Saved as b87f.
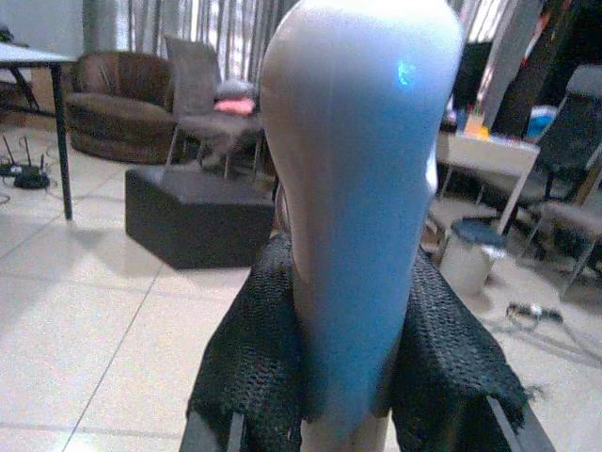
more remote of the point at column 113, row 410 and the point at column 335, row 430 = the point at column 113, row 410
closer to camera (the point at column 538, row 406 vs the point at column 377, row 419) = the point at column 377, row 419
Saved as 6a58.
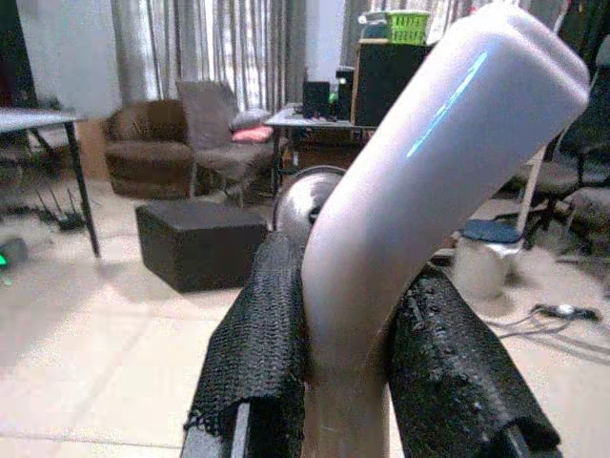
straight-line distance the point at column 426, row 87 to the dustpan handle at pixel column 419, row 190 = 1.8 cm
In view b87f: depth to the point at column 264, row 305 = 6.6 cm
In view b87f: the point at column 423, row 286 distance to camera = 7.2 cm
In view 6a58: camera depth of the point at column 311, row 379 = 8.0 cm
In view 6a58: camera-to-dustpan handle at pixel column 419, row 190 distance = 6.4 cm
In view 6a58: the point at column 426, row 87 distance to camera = 6.6 cm
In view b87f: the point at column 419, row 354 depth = 6.5 cm
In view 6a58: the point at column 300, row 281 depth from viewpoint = 7.8 cm
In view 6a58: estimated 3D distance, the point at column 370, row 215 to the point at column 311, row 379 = 3.7 cm
